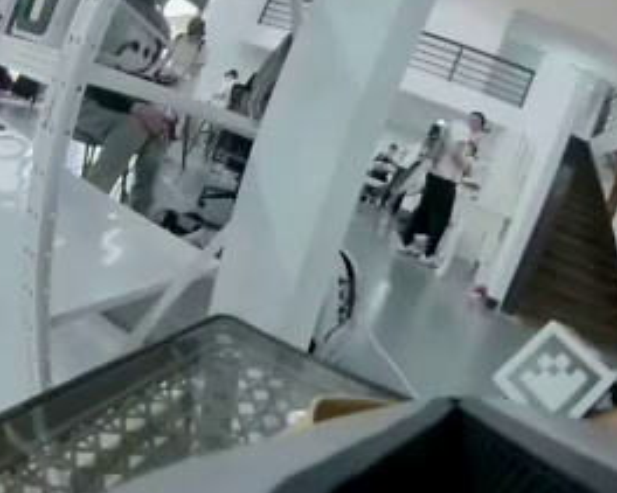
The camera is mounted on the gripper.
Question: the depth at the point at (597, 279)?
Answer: Approx. 261 cm.

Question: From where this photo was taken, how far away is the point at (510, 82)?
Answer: Approx. 473 cm.

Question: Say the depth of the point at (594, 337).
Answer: Approx. 223 cm.

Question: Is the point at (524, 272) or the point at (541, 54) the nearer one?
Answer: The point at (524, 272).

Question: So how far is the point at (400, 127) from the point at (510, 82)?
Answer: Approx. 202 cm.

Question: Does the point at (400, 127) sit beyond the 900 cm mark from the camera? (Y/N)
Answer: N.

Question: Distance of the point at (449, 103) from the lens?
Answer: Approx. 514 cm.

